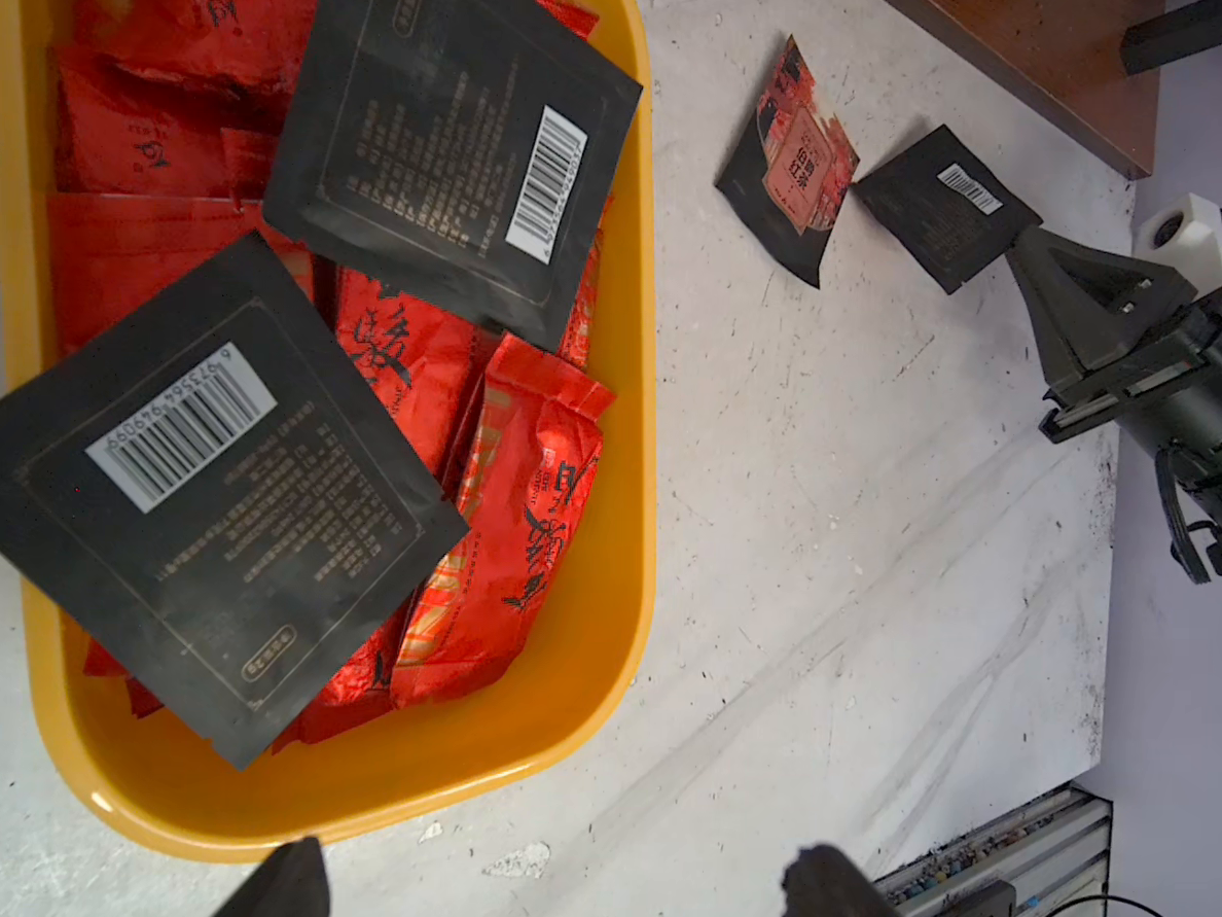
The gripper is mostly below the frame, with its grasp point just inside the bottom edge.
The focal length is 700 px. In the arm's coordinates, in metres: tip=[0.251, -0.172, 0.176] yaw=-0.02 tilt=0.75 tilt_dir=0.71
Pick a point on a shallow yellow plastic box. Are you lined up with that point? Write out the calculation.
Shallow yellow plastic box: pixel (342, 794)
Going straight down, the gripper lands at: (284, 658)
Offset right in the picture: about 0.002 m
Offset up in the picture: about -0.024 m
Picture right, in the arm's axes = (cos(yaw), sin(yaw)) = (cos(-0.02), sin(-0.02)) = (1.000, -0.020)
Picture up, in the arm's axes = (-sin(yaw), cos(yaw)) = (0.020, 1.000)
Move = offset right * picture right + offset up * picture up = 0.002 * (1.000, -0.020) + (-0.024) * (0.020, 1.000) = (0.002, -0.024) m
Goal = tip + move = (0.251, -0.172) + (0.002, -0.024) = (0.253, -0.196) m
Length of the move = sqrt(0.002^2 + (-0.024)^2) = 0.024 m
Lined up (within 0.02 m)? 0.024 >= 0.02, so no
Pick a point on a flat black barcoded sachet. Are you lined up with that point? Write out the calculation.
Flat black barcoded sachet: pixel (193, 492)
Going straight down, the gripper lands at: (284, 658)
Offset right in the picture: about -0.034 m
Offset up in the picture: about 0.050 m
Picture right, in the arm's axes = (cos(yaw), sin(yaw)) = (cos(-0.02), sin(-0.02)) = (1.000, -0.020)
Picture up, in the arm's axes = (-sin(yaw), cos(yaw)) = (0.020, 1.000)
Move = offset right * picture right + offset up * picture up = -0.034 * (1.000, -0.020) + 0.050 * (0.020, 1.000) = (-0.033, 0.051) m
Goal = tip + move = (0.251, -0.172) + (-0.033, 0.051) = (0.218, -0.121) m
Length of the move = sqrt((-0.033)^2 + 0.051^2) = 0.061 m
Lined up (within 0.02 m)? 0.061 >= 0.02, so no
